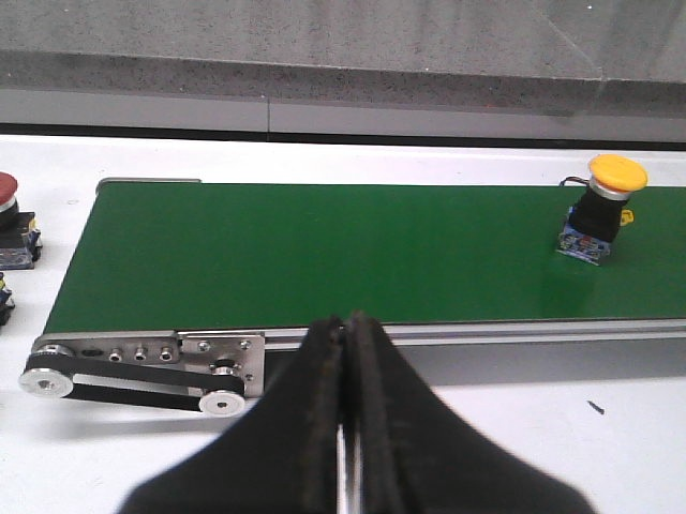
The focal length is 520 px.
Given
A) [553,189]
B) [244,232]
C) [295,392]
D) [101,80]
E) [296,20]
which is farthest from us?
[296,20]

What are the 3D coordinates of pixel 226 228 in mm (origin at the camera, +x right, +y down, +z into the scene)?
(-86, -3, 387)

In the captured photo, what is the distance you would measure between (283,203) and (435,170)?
24.0 centimetres

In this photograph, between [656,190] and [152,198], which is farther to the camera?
[656,190]

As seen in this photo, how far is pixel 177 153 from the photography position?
1.875 ft

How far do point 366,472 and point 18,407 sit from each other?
0.36m

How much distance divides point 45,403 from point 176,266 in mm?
121

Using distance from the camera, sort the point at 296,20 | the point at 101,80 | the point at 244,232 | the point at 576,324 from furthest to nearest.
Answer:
1. the point at 296,20
2. the point at 101,80
3. the point at 244,232
4. the point at 576,324

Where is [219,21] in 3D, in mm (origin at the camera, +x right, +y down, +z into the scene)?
(-143, -243, 608)

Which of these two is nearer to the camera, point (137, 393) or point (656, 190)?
point (137, 393)

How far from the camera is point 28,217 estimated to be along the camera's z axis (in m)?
0.42

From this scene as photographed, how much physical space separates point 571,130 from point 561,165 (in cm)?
5.5

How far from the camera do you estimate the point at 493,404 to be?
37.8 centimetres

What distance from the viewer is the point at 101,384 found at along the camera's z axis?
1.046 feet

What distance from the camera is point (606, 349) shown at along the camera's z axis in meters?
0.42

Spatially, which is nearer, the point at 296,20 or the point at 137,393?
the point at 137,393

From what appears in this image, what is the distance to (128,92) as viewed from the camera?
555mm

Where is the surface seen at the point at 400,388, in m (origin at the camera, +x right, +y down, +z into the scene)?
(0.009, 0.024, 0.083)

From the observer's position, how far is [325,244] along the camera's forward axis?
0.38m

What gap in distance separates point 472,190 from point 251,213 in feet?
0.62

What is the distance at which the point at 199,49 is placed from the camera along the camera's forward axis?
549 mm

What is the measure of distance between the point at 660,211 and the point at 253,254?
1.112 feet

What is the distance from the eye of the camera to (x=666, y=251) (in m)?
0.41
